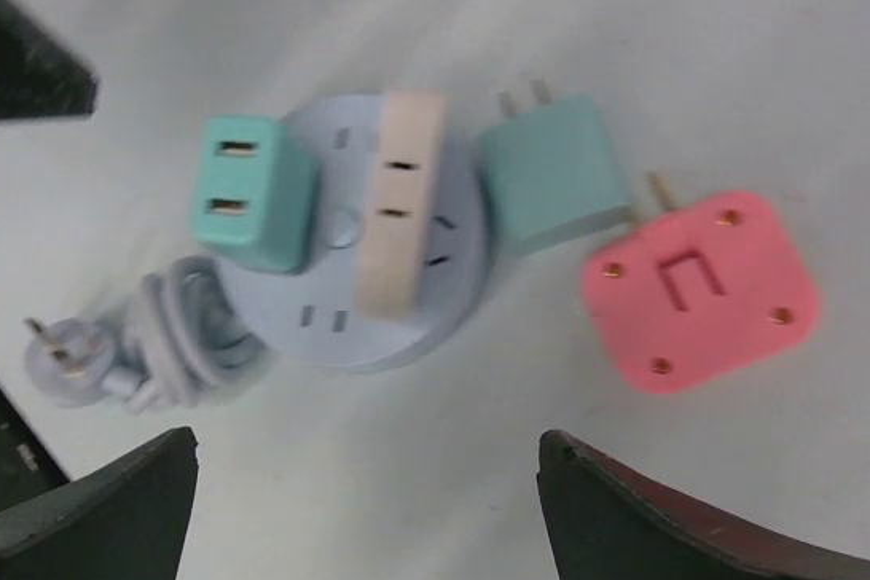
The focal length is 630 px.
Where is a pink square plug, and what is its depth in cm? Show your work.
Location: (705, 292)
Edges: (665, 215), (734, 368)
Apparent span = √((734 - 665)² + (368 - 215)²) = 168 px
Actual span ≈ 5.5 cm
Depth = focal length × actual span / apparent span = 630 × 5.5 / 168 = 20.6 cm
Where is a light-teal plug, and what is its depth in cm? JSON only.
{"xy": [258, 177], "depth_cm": 18.4}
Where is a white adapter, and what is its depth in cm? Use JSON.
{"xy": [305, 313], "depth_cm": 22.5}
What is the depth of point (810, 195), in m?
0.21
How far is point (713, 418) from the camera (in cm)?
21.5
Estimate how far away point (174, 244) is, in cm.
27.6
